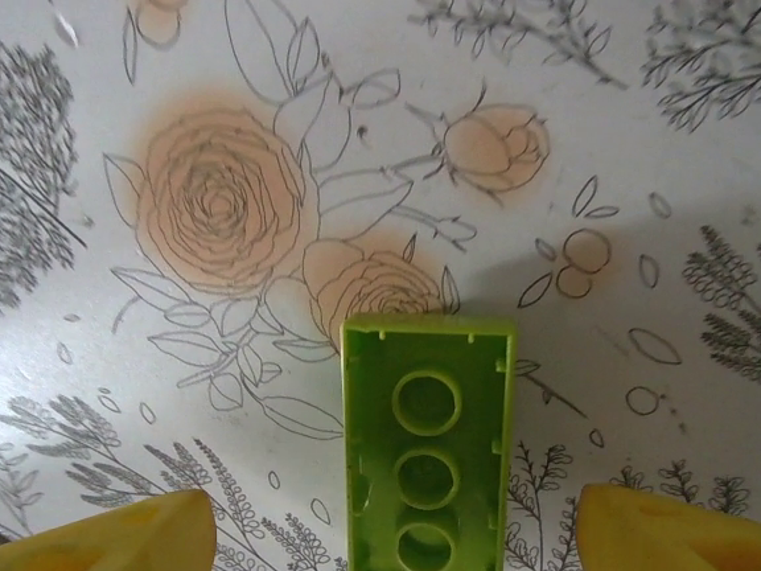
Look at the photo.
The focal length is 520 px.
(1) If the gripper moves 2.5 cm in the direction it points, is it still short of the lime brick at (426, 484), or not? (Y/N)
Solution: N
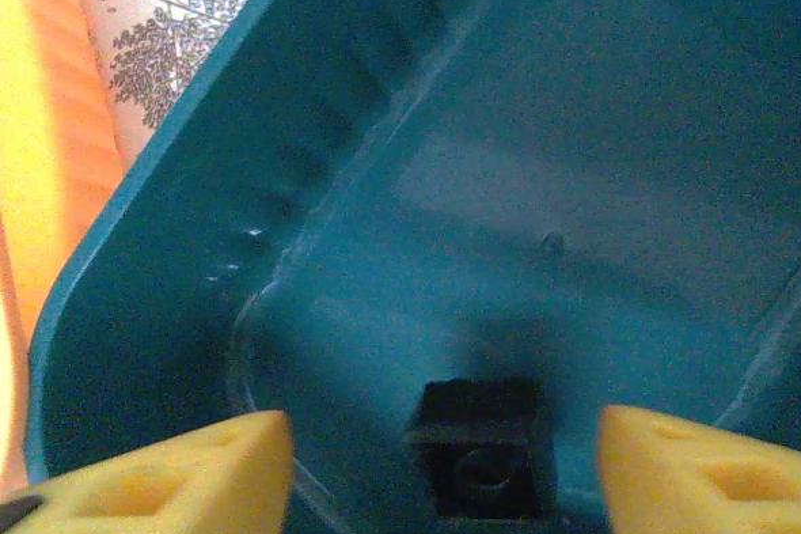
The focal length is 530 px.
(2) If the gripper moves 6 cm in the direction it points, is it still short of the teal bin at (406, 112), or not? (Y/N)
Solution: Y
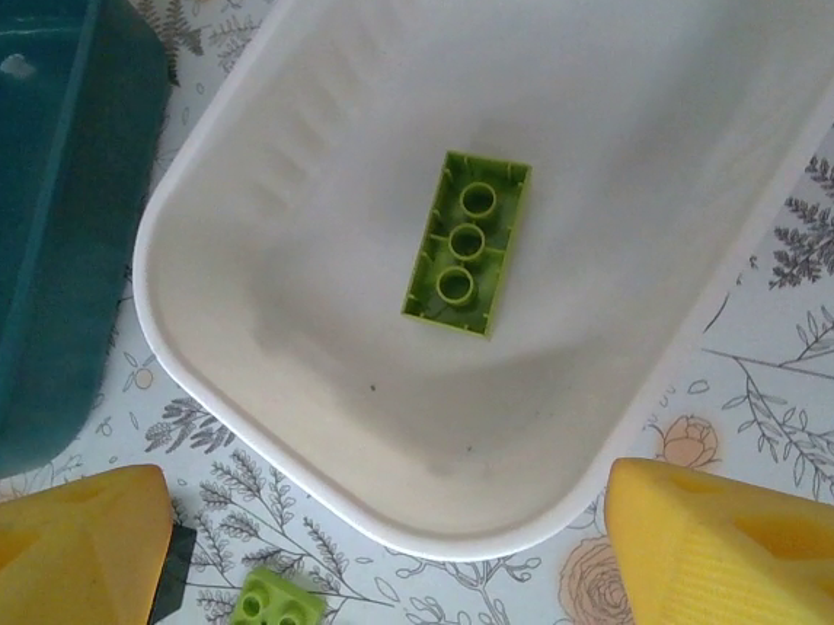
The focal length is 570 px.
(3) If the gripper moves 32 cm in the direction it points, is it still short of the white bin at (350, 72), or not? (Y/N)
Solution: N
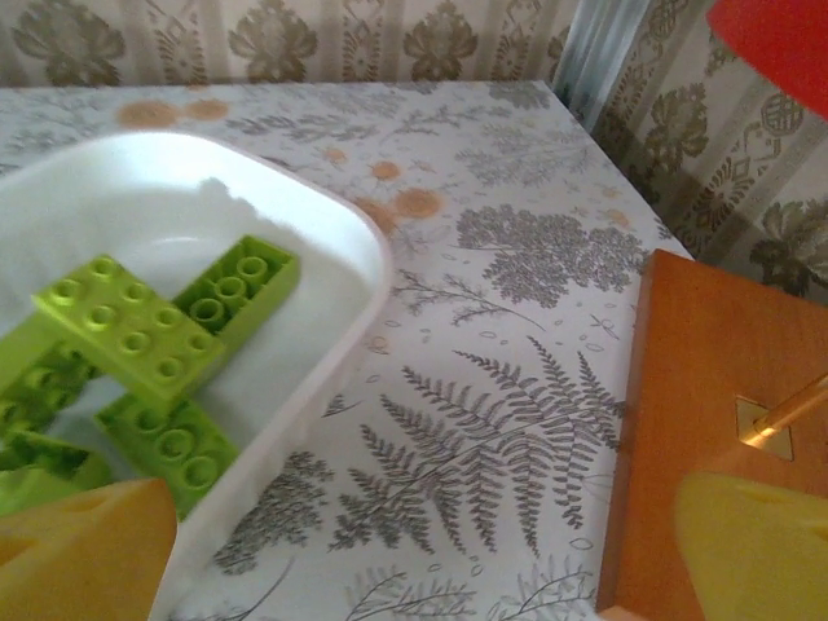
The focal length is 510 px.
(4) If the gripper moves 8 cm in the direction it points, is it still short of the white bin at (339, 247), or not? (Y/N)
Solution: Y
